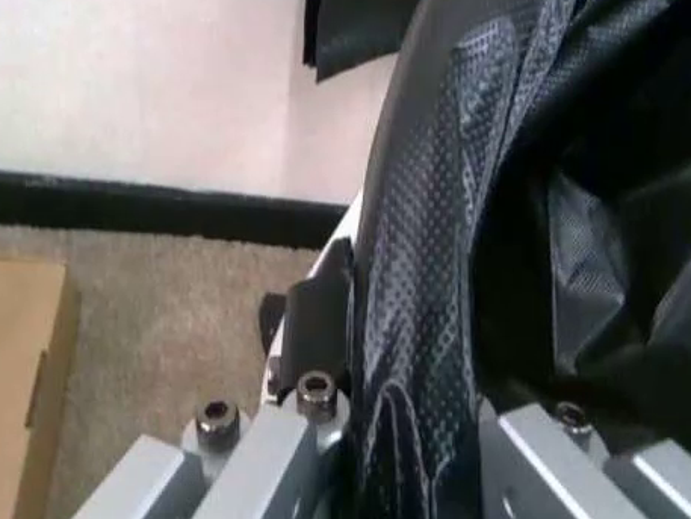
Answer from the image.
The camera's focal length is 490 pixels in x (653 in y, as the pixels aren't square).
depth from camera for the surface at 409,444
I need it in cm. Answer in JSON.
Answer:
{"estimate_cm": 8.6}
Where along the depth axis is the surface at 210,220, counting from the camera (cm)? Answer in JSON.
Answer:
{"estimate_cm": 51.2}
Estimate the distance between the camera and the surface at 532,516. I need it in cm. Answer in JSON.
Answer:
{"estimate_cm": 7.4}
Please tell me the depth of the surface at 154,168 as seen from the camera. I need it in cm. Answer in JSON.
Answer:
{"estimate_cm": 46.9}
